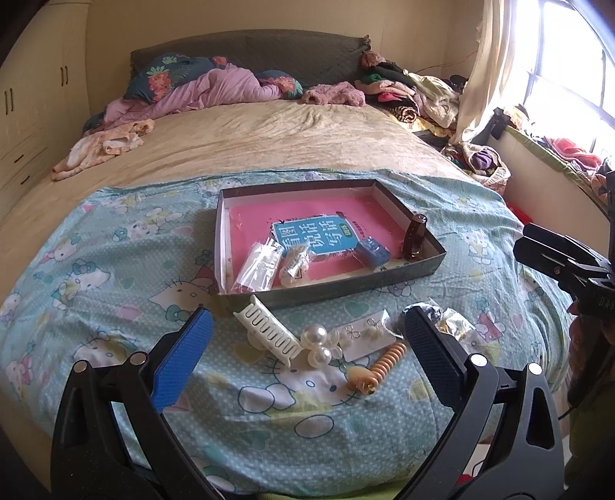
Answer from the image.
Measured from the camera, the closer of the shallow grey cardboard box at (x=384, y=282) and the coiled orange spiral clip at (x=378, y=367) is the coiled orange spiral clip.
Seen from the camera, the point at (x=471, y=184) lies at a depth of 0.542 m.
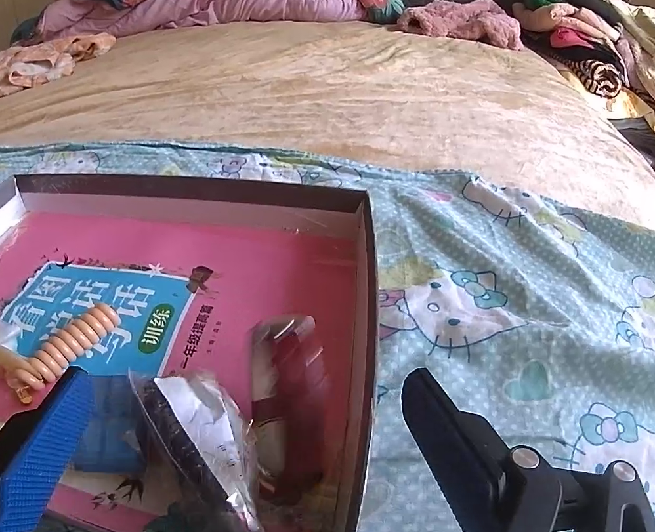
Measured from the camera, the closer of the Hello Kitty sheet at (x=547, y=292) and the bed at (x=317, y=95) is the Hello Kitty sheet.
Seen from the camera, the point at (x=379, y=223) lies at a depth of 0.298 m.
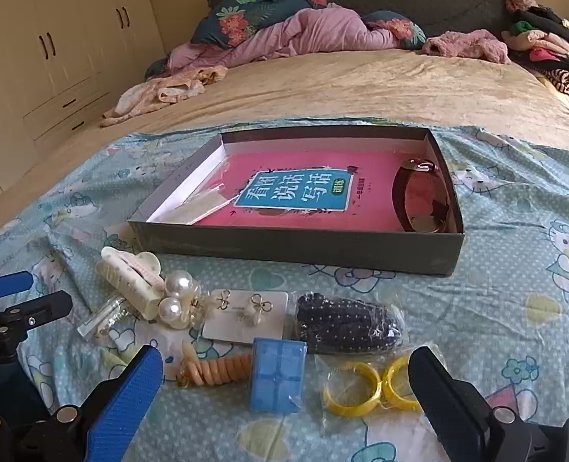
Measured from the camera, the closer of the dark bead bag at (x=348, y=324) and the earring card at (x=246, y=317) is the dark bead bag.
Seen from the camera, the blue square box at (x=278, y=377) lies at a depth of 0.158 m.
